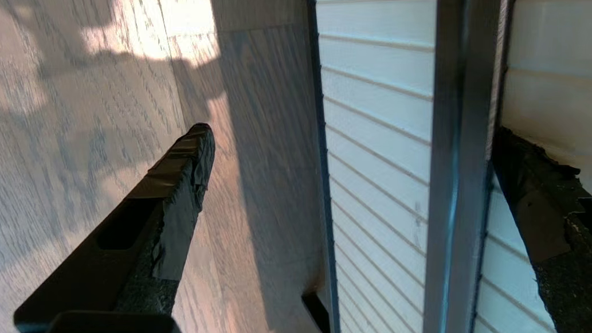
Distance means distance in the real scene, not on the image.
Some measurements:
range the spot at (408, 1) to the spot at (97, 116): 276 mm
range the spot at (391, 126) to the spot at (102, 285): 145 mm
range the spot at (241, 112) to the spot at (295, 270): 208 mm
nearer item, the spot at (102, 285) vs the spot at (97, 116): the spot at (102, 285)
